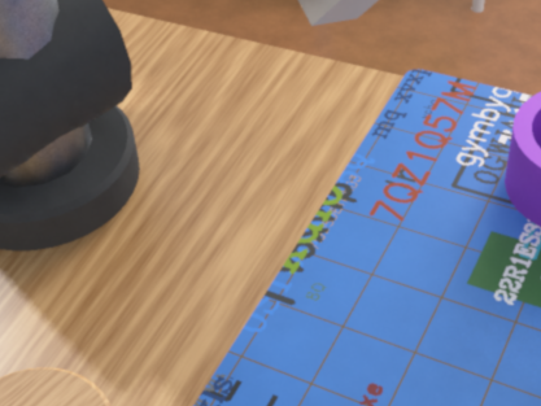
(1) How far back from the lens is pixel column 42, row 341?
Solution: 23.6 inches.
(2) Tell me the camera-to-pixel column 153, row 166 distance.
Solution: 27.9 inches.
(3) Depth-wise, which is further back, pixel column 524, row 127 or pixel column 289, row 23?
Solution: Pixel column 289, row 23.
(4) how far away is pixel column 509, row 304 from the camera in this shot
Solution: 23.8 inches.
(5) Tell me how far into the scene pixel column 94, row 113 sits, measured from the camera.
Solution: 25.1 inches.
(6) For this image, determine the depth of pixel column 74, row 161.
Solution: 25.9 inches.
